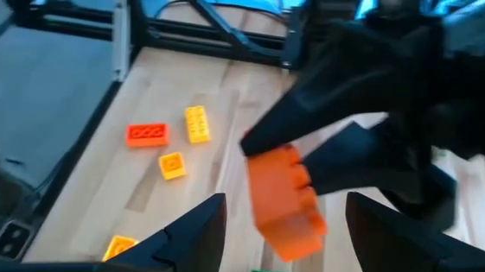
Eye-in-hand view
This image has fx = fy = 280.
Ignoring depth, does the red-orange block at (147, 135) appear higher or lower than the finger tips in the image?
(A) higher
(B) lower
(A) higher
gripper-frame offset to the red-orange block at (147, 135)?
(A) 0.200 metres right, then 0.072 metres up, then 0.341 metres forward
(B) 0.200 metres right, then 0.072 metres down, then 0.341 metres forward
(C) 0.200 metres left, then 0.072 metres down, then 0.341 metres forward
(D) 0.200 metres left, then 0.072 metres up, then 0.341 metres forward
(C) 0.200 metres left, then 0.072 metres down, then 0.341 metres forward
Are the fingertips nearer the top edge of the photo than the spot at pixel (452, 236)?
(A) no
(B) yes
(B) yes
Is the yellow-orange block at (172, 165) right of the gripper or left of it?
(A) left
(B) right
(A) left
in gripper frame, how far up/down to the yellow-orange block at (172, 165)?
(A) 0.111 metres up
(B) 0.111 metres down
(B) 0.111 metres down
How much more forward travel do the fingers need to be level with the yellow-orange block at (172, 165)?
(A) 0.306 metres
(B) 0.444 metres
(A) 0.306 metres
